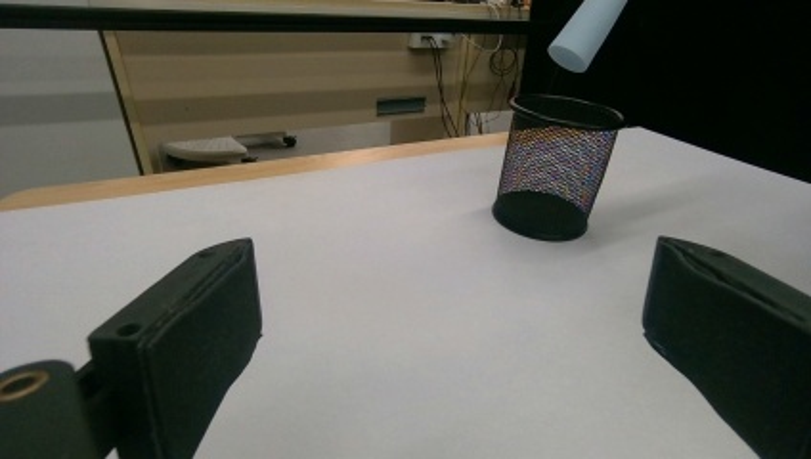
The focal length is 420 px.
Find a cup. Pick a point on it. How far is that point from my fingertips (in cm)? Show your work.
Where the fingertips would meet: at (441, 257), depth ≈ 11.4 cm
Cup: at (553, 167), depth ≈ 31.5 cm
Forward = object depth - fingertip depth = 31.5 - 11.4 = 20.1 cm
Right of the fingertips ≈ 10.3 cm
Down from the fingertips ≈ -5.5 cm
Total distance = sqrt(forward^2 + right^2 + down^2) = sqrt(20.1^2 + 10.3^2 + (-5.5)^2) = 23.2 cm
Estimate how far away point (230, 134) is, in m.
1.36
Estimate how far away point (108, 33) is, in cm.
107.5
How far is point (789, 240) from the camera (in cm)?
36.5
